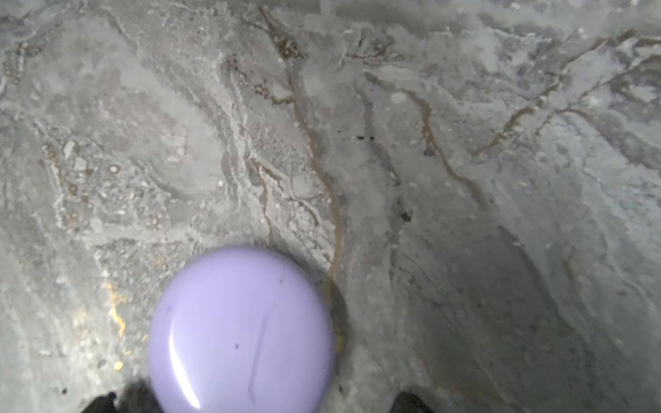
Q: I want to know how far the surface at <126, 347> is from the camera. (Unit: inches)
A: Around 4 in
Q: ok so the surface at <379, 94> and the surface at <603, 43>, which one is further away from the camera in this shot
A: The surface at <603, 43>
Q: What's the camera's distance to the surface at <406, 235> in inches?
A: Around 5 in
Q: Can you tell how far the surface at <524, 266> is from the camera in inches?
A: Around 5 in
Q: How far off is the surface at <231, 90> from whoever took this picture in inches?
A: Around 5 in
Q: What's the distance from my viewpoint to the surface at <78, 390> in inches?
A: Around 3 in
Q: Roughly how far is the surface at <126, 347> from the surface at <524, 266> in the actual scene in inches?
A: Around 5 in
